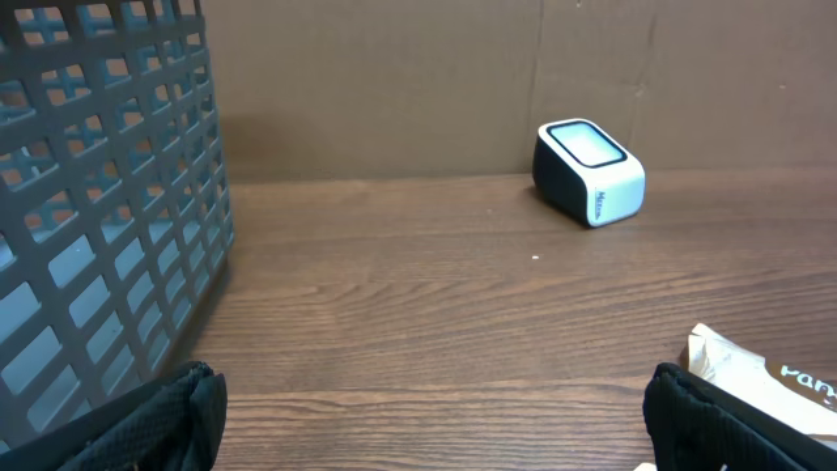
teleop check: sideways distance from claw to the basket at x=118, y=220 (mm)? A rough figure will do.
Left 164 mm.
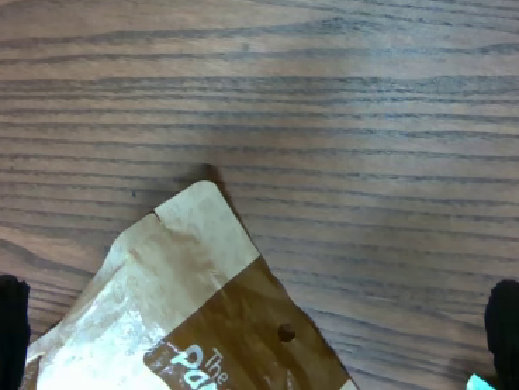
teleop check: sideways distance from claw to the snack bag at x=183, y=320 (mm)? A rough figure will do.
Left 34 mm.
